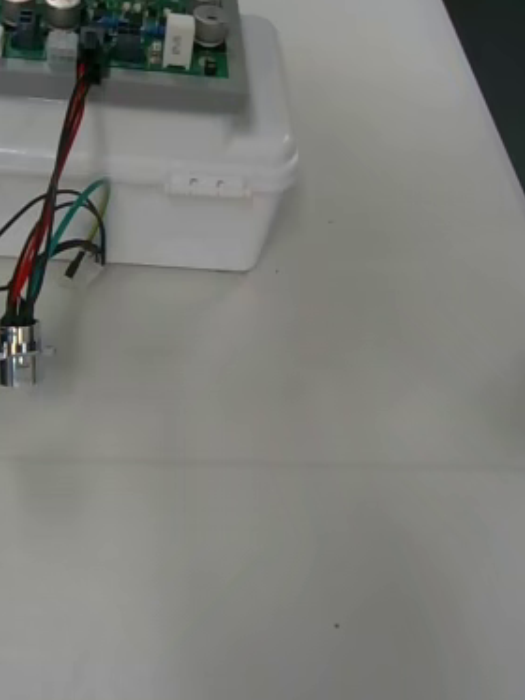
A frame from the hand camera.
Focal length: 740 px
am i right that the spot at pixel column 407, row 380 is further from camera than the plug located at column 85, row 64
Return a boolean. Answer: True
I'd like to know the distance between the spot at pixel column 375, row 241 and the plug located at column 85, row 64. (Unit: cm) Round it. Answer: 26
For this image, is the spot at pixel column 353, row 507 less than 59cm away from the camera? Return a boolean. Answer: True
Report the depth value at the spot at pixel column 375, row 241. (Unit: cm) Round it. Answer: 53
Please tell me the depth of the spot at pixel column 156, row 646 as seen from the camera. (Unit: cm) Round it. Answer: 35
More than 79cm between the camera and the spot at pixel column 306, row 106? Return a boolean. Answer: False
